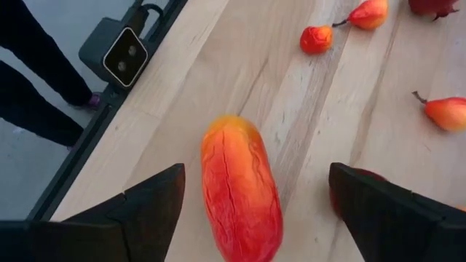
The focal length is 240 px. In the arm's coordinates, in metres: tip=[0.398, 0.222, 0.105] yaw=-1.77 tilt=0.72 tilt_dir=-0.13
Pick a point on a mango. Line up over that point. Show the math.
Mango: pixel (240, 190)
Going straight down, the gripper lands at: (254, 187)
Offset right in the image ≈ -0.009 m
Offset up in the image ≈ -0.002 m
Image right, in the arm's axes = (cos(yaw), sin(yaw)) = (cos(-1.77), sin(-1.77)) = (-0.198, -0.980)
Image up, in the arm's axes = (-sin(yaw), cos(yaw)) = (0.980, -0.198)
Move = offset right × image right + offset up × image up = -0.009 × (-0.198, -0.980) + (-0.002) × (0.980, -0.198) = (0.000, 0.009) m
Target = tip + move = (0.398, 0.222) + (0.000, 0.009) = (0.398, 0.231) m
Distance to move = √(0.000² + 0.009²) = 0.009 m
Already lined up (within 0.02 m)? 0.009 < 0.02, so yes
